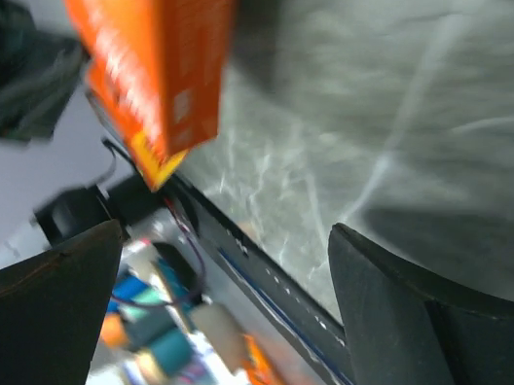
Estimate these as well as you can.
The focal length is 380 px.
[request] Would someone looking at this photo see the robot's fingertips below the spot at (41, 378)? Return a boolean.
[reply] False
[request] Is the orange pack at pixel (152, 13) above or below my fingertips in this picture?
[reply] Above
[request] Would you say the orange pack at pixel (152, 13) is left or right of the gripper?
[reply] Left
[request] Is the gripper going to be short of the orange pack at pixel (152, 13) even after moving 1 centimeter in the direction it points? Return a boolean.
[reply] True
